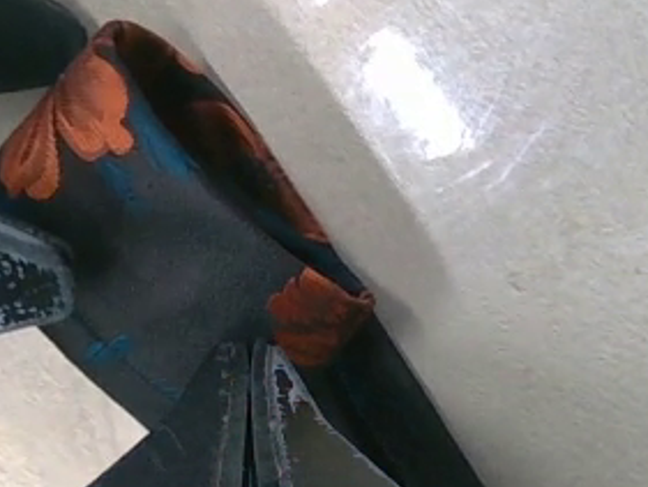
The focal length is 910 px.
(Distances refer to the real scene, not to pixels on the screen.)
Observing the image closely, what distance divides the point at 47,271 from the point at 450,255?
69 millimetres

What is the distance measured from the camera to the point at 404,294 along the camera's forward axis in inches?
6.48

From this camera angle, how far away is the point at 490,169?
15.5 cm

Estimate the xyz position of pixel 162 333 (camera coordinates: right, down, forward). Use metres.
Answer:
(-0.026, 0.014, 0.145)

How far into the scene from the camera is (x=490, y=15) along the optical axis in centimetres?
15.1

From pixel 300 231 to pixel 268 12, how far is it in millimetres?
42

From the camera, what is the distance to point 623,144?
0.474 feet

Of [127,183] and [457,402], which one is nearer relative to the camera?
[127,183]

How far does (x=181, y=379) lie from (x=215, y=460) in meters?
0.052

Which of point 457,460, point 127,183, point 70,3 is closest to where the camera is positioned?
point 127,183

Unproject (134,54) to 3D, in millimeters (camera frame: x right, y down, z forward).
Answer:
(-32, -32, 152)

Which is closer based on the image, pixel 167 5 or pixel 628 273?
pixel 628 273

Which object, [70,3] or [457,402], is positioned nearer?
[457,402]

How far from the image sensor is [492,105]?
153 mm

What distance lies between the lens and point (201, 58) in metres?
0.176

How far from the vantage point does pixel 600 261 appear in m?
0.149

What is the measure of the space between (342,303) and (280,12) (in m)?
0.058

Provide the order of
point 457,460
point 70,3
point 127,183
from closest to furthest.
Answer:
point 127,183, point 457,460, point 70,3

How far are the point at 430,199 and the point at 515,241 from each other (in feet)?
0.054

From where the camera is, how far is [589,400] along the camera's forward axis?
153mm

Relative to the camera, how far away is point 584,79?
14.6cm

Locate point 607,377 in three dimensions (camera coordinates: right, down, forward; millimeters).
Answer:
(46, 22, 151)

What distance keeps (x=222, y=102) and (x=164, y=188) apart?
3.2cm
